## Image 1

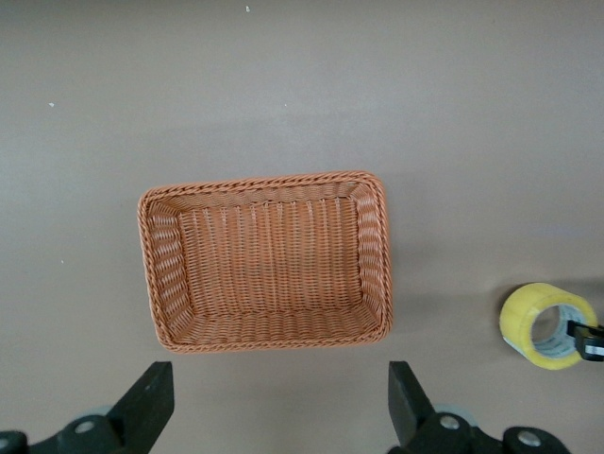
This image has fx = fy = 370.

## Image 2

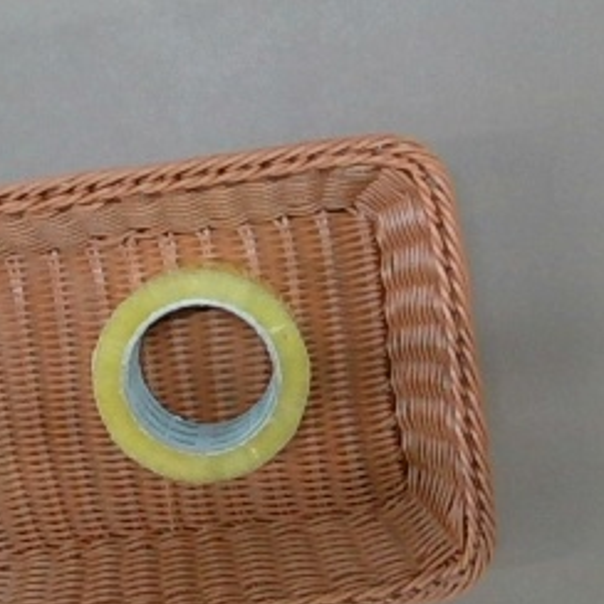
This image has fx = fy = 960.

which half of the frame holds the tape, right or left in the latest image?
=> left
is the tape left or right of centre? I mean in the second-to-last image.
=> right
